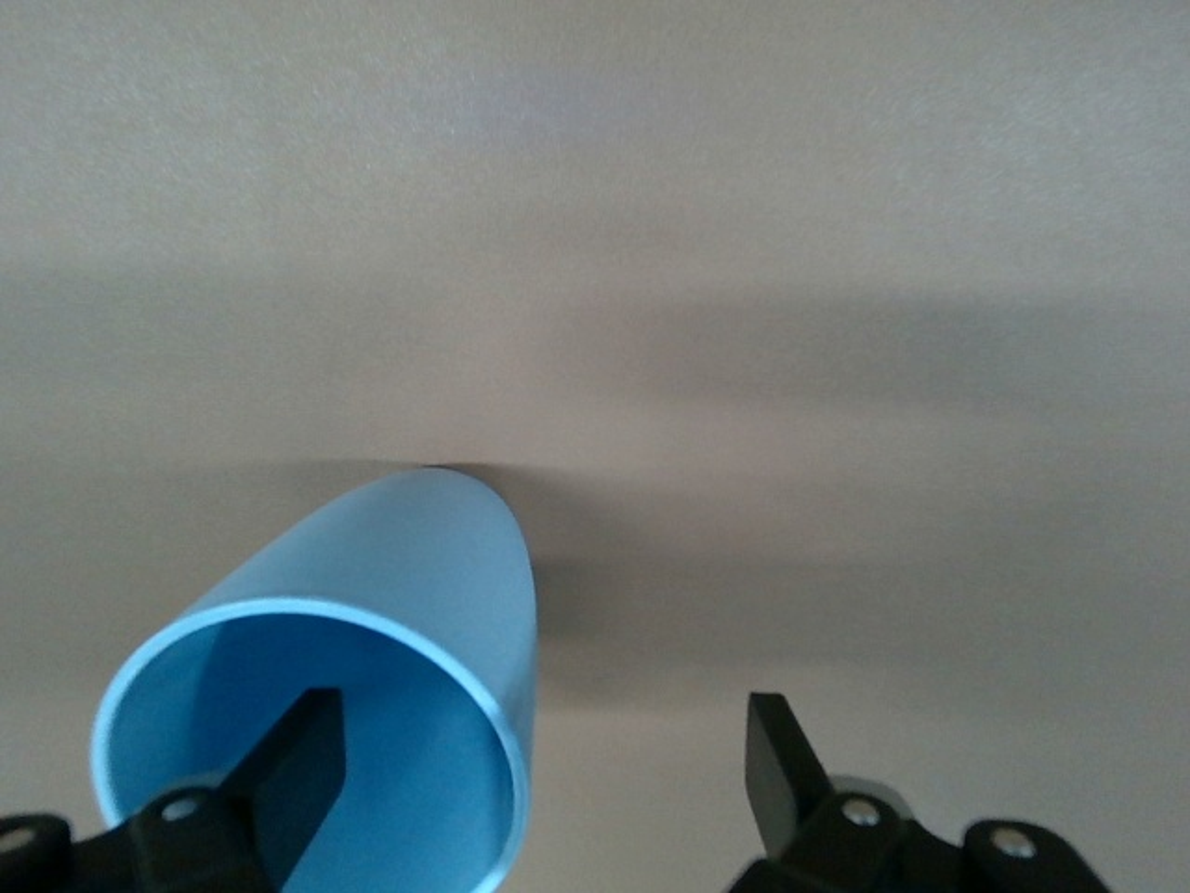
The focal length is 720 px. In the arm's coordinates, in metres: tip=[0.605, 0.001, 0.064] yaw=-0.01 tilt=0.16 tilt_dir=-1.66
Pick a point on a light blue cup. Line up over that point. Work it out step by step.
Light blue cup: at (395, 599)
Where the gripper would land: (552, 711)
Error right in the image: about -0.024 m
Error up in the image: about 0.042 m
Image right, in the arm's axes = (cos(yaw), sin(yaw)) = (cos(-0.01), sin(-0.01)) = (1.000, -0.010)
Image up, in the arm's axes = (-sin(yaw), cos(yaw)) = (0.010, 1.000)
Move = error right * image right + error up * image up = -0.024 * (1.000, -0.010) + 0.042 * (0.010, 1.000) = (-0.024, 0.042) m
Target = tip + move = (0.605, 0.001) + (-0.024, 0.042) = (0.581, 0.043) m
Length of the move = sqrt((-0.024)^2 + 0.042^2) = 0.048 m
Lined up before the move (within 0.02 m)? 0.048 >= 0.02, so no
